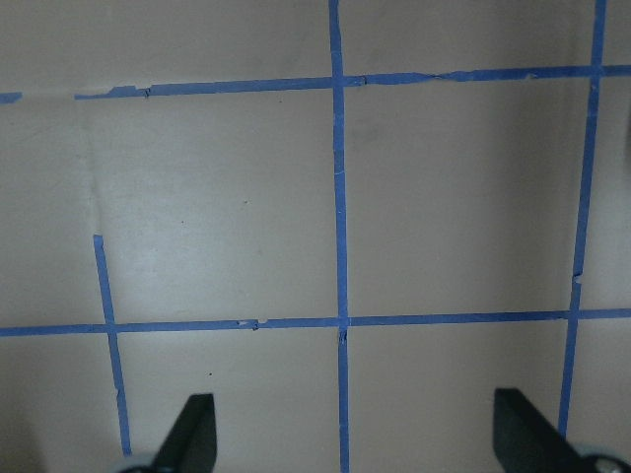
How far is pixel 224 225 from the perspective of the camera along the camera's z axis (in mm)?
459

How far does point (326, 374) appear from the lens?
1.620 feet

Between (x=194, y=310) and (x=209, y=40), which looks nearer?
(x=209, y=40)

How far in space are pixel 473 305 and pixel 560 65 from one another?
0.243 metres

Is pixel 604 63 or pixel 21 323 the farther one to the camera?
pixel 21 323

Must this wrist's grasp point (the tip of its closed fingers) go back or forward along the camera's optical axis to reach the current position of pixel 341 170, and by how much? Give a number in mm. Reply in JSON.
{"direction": "forward", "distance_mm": 285}

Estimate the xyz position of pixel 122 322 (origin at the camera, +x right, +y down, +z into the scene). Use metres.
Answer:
(-0.206, 0.091, 0.484)

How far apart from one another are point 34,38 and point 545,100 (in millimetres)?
479

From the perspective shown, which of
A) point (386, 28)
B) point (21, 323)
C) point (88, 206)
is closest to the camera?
point (386, 28)

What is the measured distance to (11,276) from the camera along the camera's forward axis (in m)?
0.475

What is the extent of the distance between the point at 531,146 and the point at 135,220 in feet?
1.289

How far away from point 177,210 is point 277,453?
0.963 ft

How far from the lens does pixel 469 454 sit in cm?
51.3

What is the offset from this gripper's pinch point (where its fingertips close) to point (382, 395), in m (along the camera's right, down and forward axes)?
(0.058, 0.115, 0.338)

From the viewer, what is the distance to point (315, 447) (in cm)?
51.4

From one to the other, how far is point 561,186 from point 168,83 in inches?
15.30

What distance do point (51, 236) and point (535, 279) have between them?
0.493m

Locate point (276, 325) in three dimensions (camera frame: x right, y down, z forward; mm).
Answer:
(-43, 94, 482)

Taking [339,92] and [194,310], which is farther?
[194,310]

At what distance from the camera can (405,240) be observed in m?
0.459

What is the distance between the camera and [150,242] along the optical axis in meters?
0.464

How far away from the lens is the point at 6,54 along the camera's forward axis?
0.426m

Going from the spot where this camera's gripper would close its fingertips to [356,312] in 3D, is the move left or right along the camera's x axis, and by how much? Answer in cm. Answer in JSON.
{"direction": "right", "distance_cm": 2.9}

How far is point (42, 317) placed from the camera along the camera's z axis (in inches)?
19.06

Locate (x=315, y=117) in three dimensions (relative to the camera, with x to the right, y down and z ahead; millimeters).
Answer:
(-2, -113, 434)

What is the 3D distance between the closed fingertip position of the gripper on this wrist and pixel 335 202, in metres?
0.306

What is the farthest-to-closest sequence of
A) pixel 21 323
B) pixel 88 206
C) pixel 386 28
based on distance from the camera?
1. pixel 21 323
2. pixel 88 206
3. pixel 386 28
